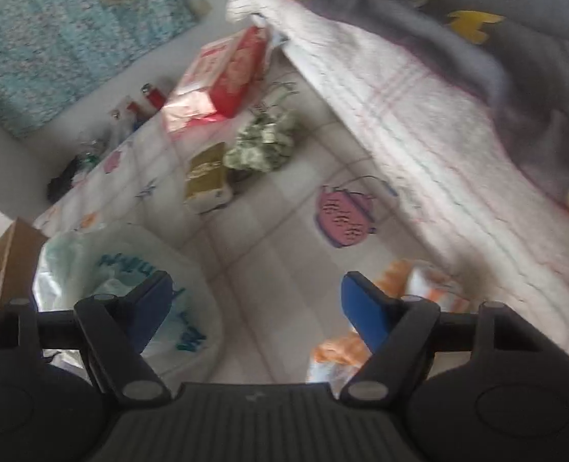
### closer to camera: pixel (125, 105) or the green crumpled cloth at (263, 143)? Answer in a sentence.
Between pixel (125, 105) and the green crumpled cloth at (263, 143), the one more in the foreground is the green crumpled cloth at (263, 143).

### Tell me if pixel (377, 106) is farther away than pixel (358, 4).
No

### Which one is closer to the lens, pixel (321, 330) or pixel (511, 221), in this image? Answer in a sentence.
For pixel (321, 330) versus pixel (511, 221), closer to the camera is pixel (511, 221).

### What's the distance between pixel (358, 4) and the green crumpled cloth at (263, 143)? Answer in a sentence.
The distance of pixel (358, 4) from the green crumpled cloth at (263, 143) is about 19.2 cm.

